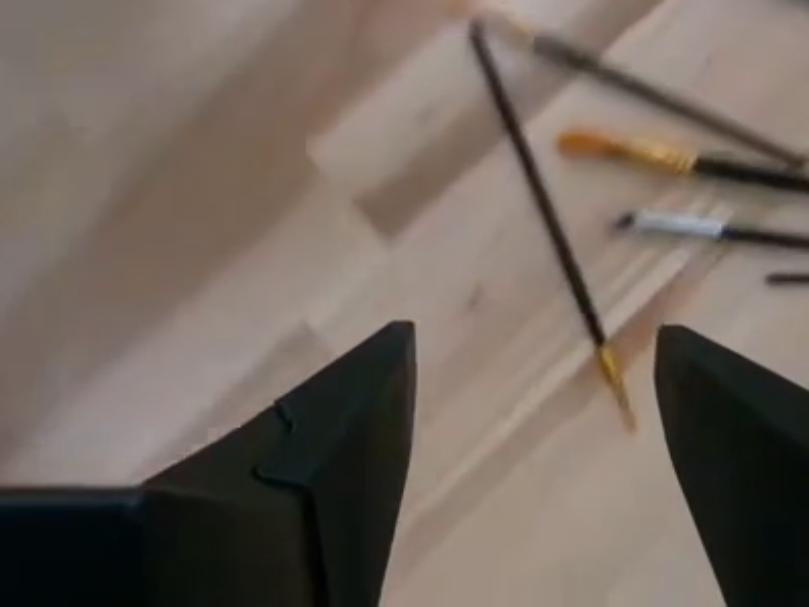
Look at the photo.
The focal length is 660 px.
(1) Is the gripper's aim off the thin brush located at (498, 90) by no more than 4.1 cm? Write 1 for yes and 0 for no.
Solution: 1
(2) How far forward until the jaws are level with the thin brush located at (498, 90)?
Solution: approximately 14.3 cm
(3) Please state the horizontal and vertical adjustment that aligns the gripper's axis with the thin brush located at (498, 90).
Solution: 0.2 cm to the left and 2.7 cm up
